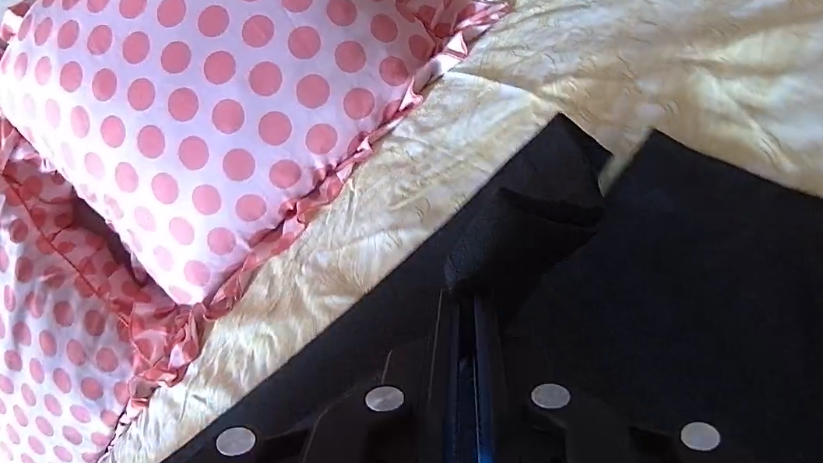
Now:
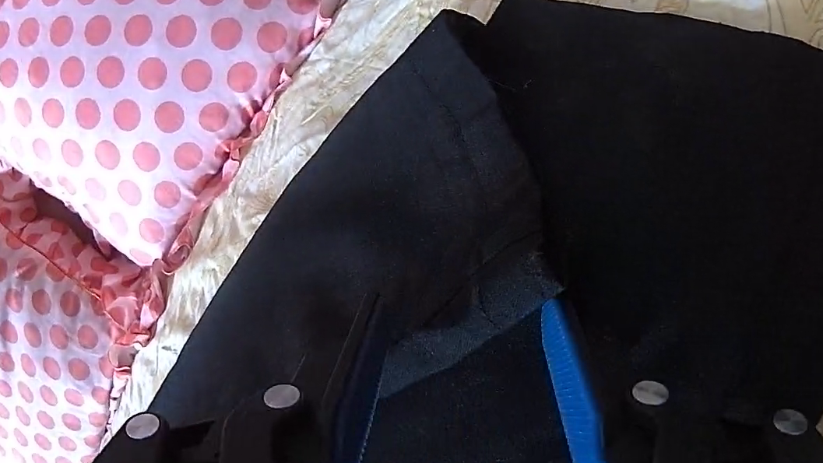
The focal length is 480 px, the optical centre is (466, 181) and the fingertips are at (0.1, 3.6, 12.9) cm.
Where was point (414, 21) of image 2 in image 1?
[529, 129]
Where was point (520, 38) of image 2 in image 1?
[667, 187]
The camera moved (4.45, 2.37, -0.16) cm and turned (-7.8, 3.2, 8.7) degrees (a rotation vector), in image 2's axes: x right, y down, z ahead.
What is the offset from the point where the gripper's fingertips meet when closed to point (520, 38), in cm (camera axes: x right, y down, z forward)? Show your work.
Match in image 1: (667, 187)
Lens distortion: too large to triangulate
Estimated depth ≈ 17.4 cm
Right of the camera ≈ 2.0 cm
Down from the camera ≈ -5.4 cm
Offset = (right, down, depth) − fingertips = (2.0, -5.4, 17.4) − (0.1, 3.6, 12.9) = (1.9, -9.0, 4.5) cm
Would the fingertips close on that exact spot? no
